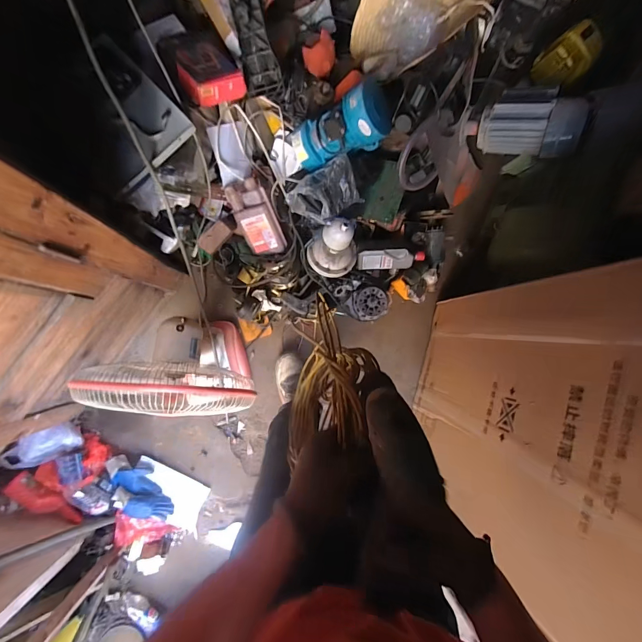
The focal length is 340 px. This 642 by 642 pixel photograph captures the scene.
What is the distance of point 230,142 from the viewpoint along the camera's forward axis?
1029 mm

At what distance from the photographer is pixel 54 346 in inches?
31.72

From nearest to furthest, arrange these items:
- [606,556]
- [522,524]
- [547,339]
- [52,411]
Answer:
[606,556], [522,524], [547,339], [52,411]

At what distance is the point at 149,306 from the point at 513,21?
1541mm

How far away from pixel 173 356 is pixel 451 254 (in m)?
1.12

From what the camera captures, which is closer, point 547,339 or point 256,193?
point 547,339

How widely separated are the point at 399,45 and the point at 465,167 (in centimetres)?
45.9

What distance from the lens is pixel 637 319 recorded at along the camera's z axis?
527 mm

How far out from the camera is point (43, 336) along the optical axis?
75.1cm

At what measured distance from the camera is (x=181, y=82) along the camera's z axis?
0.94 meters

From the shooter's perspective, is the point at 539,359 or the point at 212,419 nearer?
the point at 539,359

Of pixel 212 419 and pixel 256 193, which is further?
pixel 212 419

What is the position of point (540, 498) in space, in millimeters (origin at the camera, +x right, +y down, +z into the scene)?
(406, 328, 628)

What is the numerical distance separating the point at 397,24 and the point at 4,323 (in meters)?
1.34

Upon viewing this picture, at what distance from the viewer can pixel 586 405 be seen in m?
0.61

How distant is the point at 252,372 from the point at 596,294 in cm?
106.0

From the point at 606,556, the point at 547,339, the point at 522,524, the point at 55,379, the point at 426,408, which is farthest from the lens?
the point at 426,408

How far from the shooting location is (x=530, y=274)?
3.946ft

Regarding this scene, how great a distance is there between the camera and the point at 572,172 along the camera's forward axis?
3.679 ft

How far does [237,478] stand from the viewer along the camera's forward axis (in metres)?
1.29

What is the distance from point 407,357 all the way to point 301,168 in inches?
31.05

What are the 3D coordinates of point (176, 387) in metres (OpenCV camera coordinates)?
(-0.374, 0.173, 0.881)

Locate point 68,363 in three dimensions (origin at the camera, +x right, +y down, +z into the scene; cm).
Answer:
(-68.7, 11.6, 92.6)
